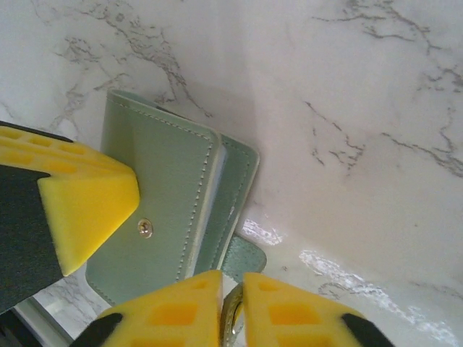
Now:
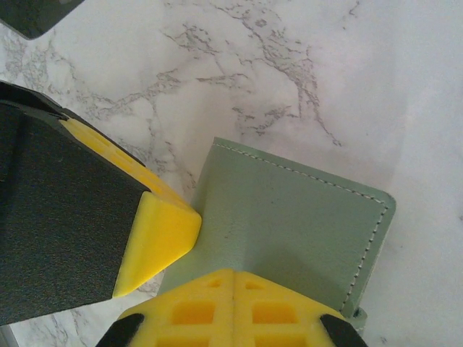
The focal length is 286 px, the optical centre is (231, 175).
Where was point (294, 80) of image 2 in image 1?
[161, 66]
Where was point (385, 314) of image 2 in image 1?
[281, 249]
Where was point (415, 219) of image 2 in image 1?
[281, 165]
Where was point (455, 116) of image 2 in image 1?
[287, 60]
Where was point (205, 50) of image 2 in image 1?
[90, 60]
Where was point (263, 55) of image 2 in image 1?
[131, 49]
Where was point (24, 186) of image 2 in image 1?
out of view
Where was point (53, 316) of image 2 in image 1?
[79, 308]
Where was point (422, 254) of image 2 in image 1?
[294, 193]
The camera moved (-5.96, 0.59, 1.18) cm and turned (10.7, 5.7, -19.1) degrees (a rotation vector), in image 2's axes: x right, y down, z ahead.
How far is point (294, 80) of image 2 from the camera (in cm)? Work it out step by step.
Match in image 1: (161, 66)
Lens distortion: small
Without the rotation = (161, 66) rotated by (-10.7, -5.7, 19.1) degrees = (166, 101)
Parallax in x = 166 - 294 = -128 px
Pixels from centre = 166 - 231 = -65 px
Depth = (focal length · move right - pixels from centre · move ahead) / parallax = (286 · (-5.96) - (-65) · 1.18) / (-128) = (-1704.56 - (-76.7)) / (-128) = -1627.86 / (-128) = 12.7 cm
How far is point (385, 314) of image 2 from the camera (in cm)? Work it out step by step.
Match in image 1: (281, 249)
Lens distortion: small
Without the rotation = (281, 249) rotated by (-10.7, -5.7, 19.1) degrees = (217, 316)
Parallax in x = 217 - 385 = -168 px
Pixels from centre = 217 - 231 = -14 px
Depth = (focal length · move right - pixels from centre · move ahead) / parallax = (286 · (-5.96) - (-14) · 1.18) / (-168) = (-1704.56 - (-16.52)) / (-168) = -1688.04 / (-168) = 10.0 cm
